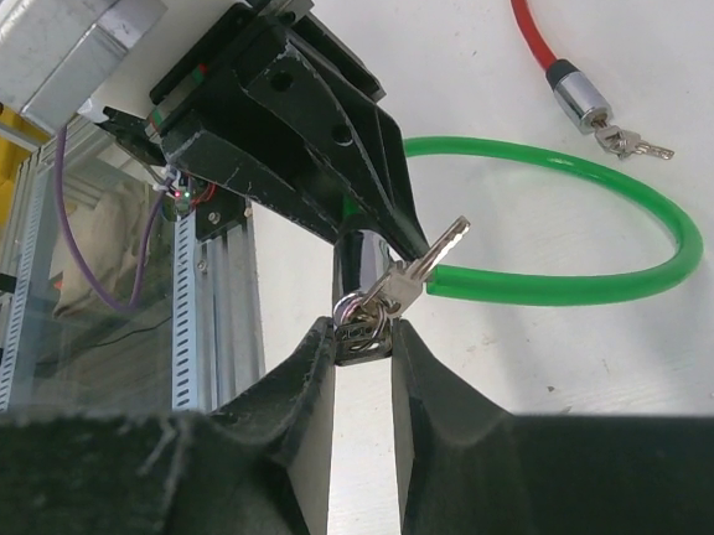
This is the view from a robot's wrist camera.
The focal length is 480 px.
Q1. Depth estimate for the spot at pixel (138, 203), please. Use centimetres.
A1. 99.0 centimetres

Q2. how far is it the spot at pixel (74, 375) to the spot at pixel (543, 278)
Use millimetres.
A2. 698 millimetres

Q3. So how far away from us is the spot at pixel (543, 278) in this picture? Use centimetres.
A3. 18.4 centimetres

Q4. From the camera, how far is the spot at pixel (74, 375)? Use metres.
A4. 0.681 metres

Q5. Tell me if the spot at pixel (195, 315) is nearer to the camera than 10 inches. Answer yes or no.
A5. no

